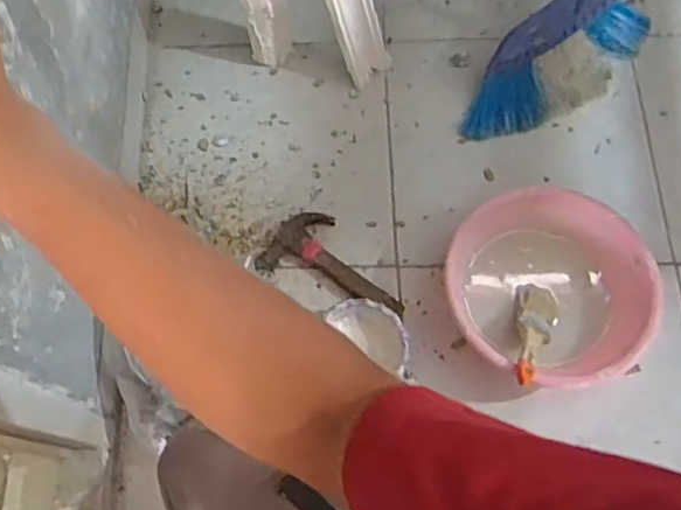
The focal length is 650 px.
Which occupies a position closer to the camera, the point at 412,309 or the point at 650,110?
the point at 412,309

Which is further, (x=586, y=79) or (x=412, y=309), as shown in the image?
(x=586, y=79)

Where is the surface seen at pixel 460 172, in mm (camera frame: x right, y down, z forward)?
(188, -131, 1056)

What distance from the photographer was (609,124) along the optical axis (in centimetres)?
108.7

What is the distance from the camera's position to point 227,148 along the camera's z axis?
41.25 inches

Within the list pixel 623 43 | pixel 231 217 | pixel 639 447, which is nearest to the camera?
pixel 639 447

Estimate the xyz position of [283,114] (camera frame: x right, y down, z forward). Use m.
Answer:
(-0.095, -0.230, 1.069)

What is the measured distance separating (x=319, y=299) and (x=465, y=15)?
573 mm

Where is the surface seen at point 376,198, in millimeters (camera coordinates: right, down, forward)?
(55, -88, 1033)

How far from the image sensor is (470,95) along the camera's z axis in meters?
1.072

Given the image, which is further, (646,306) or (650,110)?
(650,110)

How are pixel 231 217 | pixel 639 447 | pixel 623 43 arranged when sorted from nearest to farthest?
pixel 639 447
pixel 231 217
pixel 623 43

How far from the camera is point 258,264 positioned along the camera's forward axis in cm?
97.3

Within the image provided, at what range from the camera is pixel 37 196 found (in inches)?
10.86

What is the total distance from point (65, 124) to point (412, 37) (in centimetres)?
64.9

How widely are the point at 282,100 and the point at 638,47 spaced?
23.40 inches

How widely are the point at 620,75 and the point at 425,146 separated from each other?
33.8cm

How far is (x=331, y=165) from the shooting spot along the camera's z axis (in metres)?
1.045

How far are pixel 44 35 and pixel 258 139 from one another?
0.431 metres

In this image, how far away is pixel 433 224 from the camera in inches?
40.12

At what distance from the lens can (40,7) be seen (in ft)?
2.146

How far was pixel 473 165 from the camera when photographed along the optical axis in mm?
1055

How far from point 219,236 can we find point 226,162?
0.129 meters
